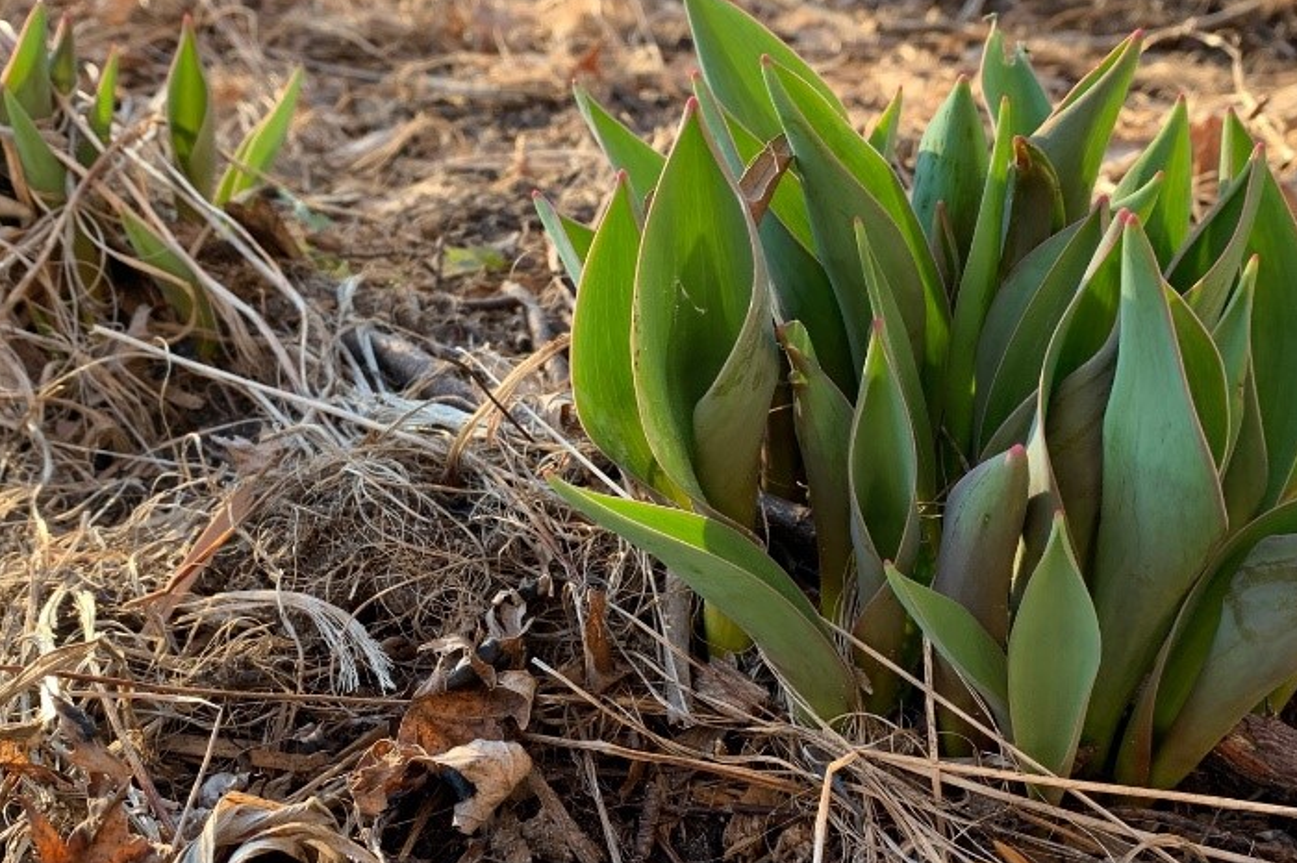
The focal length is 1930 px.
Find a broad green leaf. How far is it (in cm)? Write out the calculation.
Location: (1147, 491)
Opposite edges: (1103, 747), (1138, 223)
Apparent size = √((1138 − 1103)² + (747 − 223)²) = 525 px
Real size ≈ 10.8 cm
Depth = focal length × real size ÷ apparent size = 1930 × 10.8 ÷ 525 = 39.7 cm
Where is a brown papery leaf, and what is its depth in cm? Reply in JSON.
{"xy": [97, 862], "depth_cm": 42.0}
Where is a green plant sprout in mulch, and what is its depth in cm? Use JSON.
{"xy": [1001, 402], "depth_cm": 45.2}
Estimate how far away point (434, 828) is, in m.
0.467
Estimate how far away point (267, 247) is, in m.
0.683
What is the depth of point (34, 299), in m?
0.641
